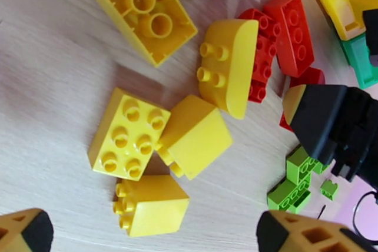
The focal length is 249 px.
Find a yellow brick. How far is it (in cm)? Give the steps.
Position in the image: (130, 139)
Edges: (109, 174), (143, 101)
Size in the image = √((143 - 109)² + (174 - 101)²) = 81 px
Physical size ≈ 4.6 cm
Distance = focal length · physical size / size in the image = 249 · 4.6 / 81 = 14.1 cm
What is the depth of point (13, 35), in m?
0.12
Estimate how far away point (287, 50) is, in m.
0.17
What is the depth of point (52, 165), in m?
0.14
